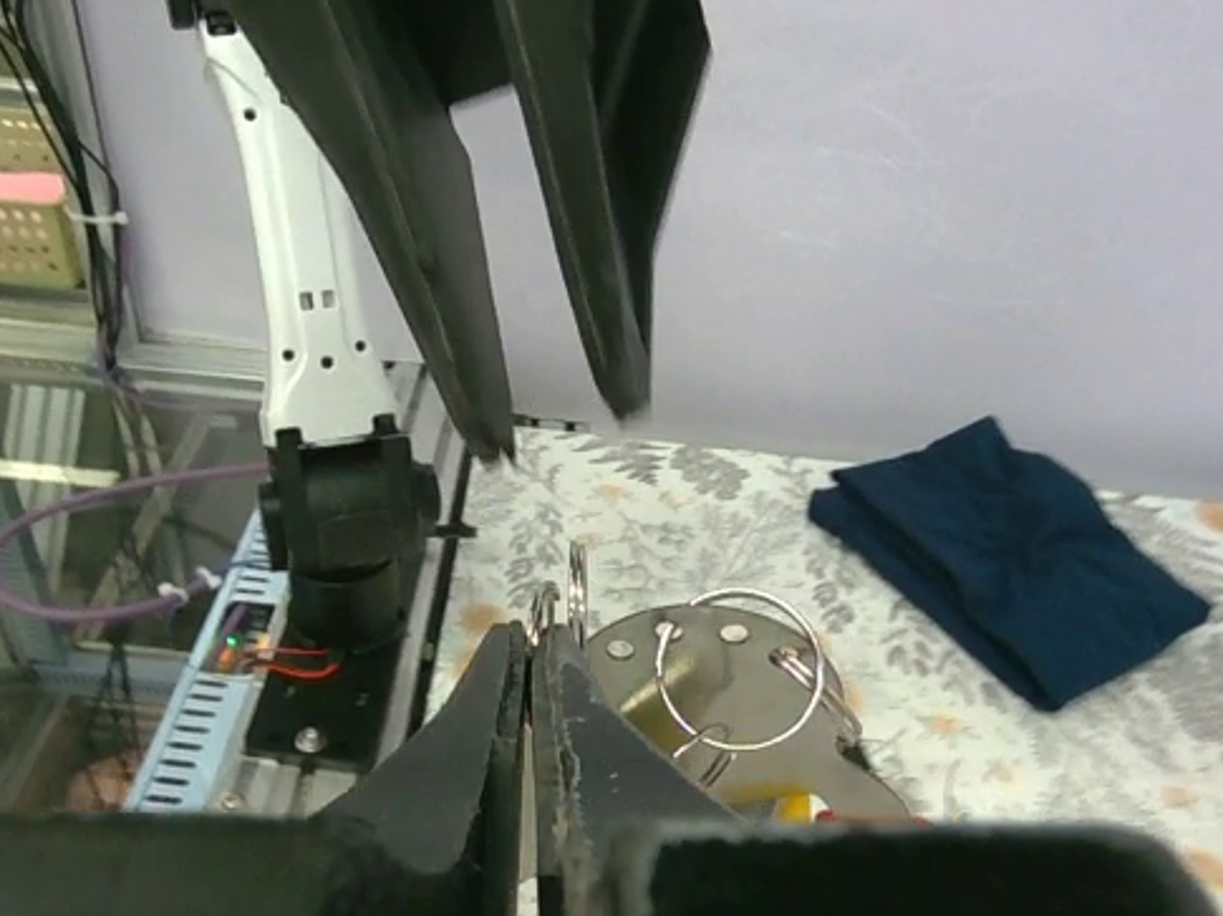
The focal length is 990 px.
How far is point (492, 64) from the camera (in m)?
0.176
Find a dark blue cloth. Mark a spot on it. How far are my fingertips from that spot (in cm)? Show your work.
Where the fingertips would meet: at (534, 644), depth ≈ 14.9 cm
Dark blue cloth: at (979, 528), depth ≈ 66.6 cm
Forward = object depth - fingertip depth = 66.6 - 14.9 = 51.7 cm
Right of the fingertips ≈ 29.9 cm
Down from the fingertips ≈ -1.3 cm
Total distance = √(forward² + right² + down²) = √(51.7² + 29.9² + (-1.3)²) = 59.7 cm
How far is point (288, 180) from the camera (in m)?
0.449
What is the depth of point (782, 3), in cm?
63.4
